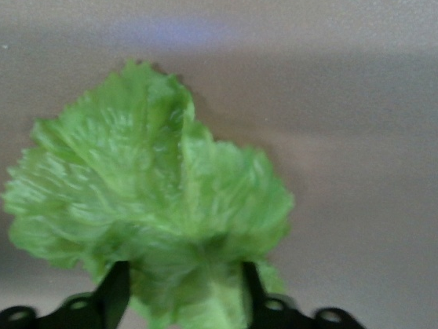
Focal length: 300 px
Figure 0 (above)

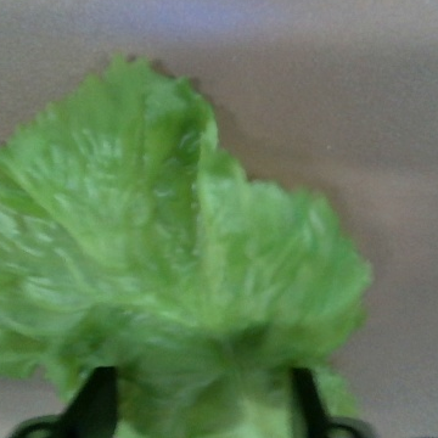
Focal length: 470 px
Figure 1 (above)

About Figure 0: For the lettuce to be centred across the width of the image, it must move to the right.
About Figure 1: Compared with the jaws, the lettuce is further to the left in the image.
